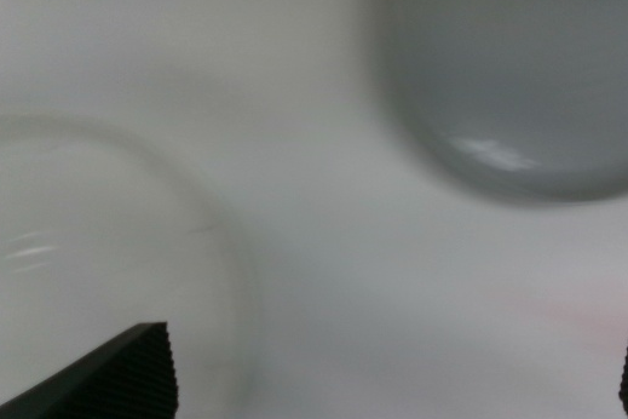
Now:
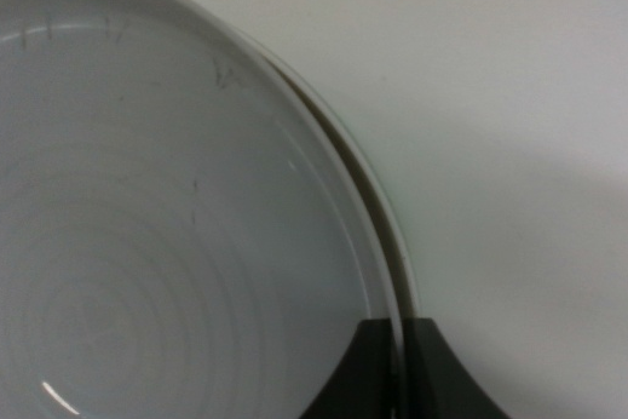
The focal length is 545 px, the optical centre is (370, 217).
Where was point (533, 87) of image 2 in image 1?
[343, 193]
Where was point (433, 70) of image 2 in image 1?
[286, 177]
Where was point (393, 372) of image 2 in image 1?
on the gripper
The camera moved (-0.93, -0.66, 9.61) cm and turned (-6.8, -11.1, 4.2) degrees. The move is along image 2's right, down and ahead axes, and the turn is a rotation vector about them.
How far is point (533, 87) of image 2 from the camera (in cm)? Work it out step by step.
Same point in image 1: (343, 193)
Lens distortion: small
Corrected for the turn = (343, 193) rotated by (6.8, 11.1, -4.2) degrees = (445, 125)
Parallax in x = 445 − 533 = -88 px
Pixels from centre = 445 − 370 = 75 px
Depth = (focal length × move right − pixels from centre × move ahead) / parallax = (545 × (-0.93) − 75 × 9.61) / (-88) = (-506.85 − 720.75) / (-88) = -1227.6 / (-88) = 13.9 cm
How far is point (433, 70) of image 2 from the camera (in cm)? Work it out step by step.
Same point in image 1: (286, 177)
Lens distortion: small
Corrected for the turn = (286, 177) rotated by (6.8, 11.1, -4.2) degrees = (387, 114)
Parallax in x = 387 − 433 = -46 px
Pixels from centre = 387 − 370 = 17 px
Depth = (focal length × move right − pixels from centre × move ahead) / parallax = (545 × (-0.93) − 17 × 9.61) / (-46) = (-506.85 − 163.37) / (-46) = -670.22 / (-46) = 14.6 cm
